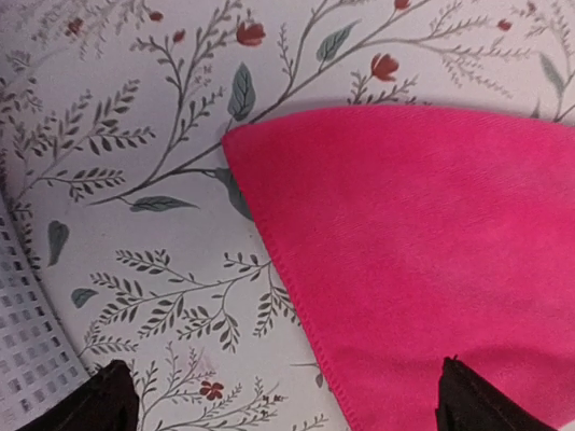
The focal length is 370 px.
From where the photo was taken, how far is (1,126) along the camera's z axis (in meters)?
0.21

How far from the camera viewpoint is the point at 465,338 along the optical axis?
0.565 ft

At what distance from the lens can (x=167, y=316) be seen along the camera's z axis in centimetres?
19.6

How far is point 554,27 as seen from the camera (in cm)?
15.9

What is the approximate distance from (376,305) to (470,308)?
50 mm

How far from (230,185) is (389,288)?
0.314 ft

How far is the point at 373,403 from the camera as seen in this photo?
18.0 cm

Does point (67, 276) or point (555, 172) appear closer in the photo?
point (555, 172)

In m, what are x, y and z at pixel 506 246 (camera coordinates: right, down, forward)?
(0.113, 0.017, 0.166)

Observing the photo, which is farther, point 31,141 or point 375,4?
point 31,141

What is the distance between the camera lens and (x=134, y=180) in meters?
0.19

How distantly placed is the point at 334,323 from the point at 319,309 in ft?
0.04

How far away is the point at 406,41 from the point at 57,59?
0.721 feet

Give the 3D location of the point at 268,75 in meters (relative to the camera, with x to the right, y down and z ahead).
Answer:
(-0.010, -0.072, 0.182)

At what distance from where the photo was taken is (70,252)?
0.20 metres

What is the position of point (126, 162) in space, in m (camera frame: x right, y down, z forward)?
(-0.092, -0.030, 0.194)

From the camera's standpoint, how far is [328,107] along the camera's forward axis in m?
0.18

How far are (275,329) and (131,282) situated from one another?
0.283 feet

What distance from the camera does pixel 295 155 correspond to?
0.591ft

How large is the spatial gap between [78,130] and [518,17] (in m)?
0.27
